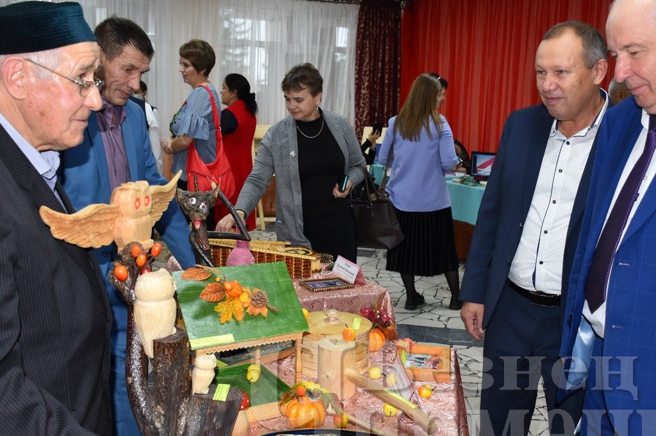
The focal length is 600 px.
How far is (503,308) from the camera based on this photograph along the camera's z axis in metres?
2.03

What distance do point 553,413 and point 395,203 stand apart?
2.72 meters

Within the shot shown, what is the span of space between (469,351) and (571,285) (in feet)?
7.72

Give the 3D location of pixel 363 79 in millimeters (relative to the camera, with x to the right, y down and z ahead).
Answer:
(576, -2220, 9627)

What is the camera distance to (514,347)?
1996mm

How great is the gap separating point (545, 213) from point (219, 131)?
9.23 ft

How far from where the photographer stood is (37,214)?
110cm

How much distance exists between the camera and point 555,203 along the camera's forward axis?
1897mm

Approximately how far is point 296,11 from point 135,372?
8540mm

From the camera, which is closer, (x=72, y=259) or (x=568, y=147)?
(x=72, y=259)

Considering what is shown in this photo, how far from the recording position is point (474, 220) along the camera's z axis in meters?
5.37

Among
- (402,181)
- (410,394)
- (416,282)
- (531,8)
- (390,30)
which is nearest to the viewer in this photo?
(410,394)

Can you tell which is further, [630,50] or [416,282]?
[416,282]

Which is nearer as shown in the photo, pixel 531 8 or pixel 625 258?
pixel 625 258

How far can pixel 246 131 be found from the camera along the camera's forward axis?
527 centimetres

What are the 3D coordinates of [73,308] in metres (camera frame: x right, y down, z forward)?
(-0.47, 0.17, 1.12)

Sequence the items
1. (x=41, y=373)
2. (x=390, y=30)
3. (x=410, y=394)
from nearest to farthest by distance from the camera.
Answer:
(x=41, y=373)
(x=410, y=394)
(x=390, y=30)

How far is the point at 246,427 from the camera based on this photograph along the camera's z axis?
1.44 metres

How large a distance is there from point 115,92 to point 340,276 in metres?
1.09

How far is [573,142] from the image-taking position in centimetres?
188

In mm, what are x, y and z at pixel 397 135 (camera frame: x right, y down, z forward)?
(523, -609, 4425)

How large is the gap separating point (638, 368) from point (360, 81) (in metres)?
8.64

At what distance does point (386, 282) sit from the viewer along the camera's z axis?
5.49m
